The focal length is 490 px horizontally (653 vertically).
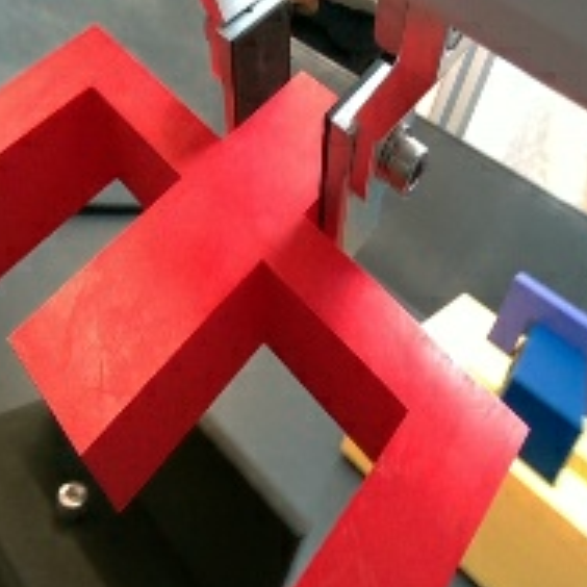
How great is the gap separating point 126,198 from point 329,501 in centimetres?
25.6

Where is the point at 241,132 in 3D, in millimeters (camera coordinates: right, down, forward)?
(-15, -34, 138)

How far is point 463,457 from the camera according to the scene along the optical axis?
99 millimetres

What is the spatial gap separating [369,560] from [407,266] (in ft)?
1.61

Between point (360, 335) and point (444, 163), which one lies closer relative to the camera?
point (360, 335)

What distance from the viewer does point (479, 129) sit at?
64.6cm

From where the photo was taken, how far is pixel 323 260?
12.0 centimetres

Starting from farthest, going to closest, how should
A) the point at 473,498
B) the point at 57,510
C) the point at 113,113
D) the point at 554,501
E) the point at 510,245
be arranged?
the point at 510,245 > the point at 554,501 > the point at 57,510 > the point at 113,113 > the point at 473,498

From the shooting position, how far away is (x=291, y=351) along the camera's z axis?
0.425 ft

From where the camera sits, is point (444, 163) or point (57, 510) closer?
point (57, 510)

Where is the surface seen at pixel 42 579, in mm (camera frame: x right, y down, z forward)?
(-82, 70, 153)

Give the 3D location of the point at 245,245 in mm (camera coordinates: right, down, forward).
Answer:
(-12, -9, 121)

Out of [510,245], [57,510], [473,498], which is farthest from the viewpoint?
[510,245]

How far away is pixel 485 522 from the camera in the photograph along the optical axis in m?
0.25

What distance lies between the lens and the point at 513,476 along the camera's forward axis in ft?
0.79

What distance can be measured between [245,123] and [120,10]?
0.37 meters

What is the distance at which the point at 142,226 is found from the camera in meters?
0.12

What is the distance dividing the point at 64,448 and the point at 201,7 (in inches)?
18.04

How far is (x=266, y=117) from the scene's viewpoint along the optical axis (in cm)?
14.1

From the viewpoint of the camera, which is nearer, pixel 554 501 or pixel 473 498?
pixel 473 498

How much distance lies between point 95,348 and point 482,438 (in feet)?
0.28

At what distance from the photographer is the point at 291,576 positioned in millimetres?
210

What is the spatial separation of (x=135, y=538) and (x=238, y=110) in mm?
124
